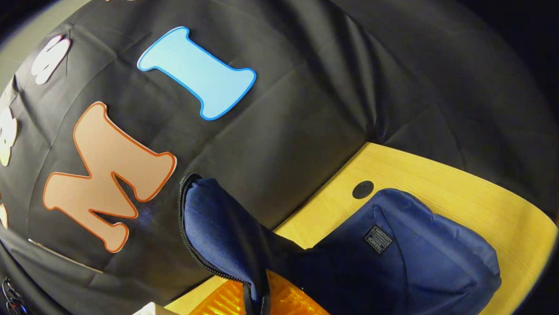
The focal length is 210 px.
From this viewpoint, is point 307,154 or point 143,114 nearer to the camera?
point 143,114

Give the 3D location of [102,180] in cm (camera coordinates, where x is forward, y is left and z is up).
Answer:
(36.4, 43.7, -4.6)

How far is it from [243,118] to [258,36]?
0.261 meters

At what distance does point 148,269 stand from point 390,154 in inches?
32.66

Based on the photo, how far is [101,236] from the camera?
1.211ft

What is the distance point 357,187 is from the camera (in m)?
0.484

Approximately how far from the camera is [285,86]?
48.7 cm

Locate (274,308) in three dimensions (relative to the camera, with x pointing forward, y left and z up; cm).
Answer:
(7.9, 0.0, -8.8)

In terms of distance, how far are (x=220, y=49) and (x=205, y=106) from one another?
0.176m

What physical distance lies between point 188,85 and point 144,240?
48.7 centimetres

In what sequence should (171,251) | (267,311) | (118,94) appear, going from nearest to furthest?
(267,311) < (118,94) < (171,251)

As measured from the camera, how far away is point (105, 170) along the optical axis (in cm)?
36.7

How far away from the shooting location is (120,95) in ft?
1.221

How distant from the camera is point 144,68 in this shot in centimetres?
38.6

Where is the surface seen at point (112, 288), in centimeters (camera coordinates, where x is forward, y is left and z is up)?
(41.3, 62.4, -53.2)

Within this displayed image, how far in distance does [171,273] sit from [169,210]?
0.963 feet

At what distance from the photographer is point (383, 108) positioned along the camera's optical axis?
0.567 meters

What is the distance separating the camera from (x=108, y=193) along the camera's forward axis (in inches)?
14.70

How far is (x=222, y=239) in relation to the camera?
11.7 centimetres

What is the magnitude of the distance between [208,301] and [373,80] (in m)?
0.659

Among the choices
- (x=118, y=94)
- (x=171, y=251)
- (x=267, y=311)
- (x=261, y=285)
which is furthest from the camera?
(x=171, y=251)

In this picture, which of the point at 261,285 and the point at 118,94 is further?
the point at 118,94

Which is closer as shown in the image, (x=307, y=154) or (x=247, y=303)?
(x=247, y=303)
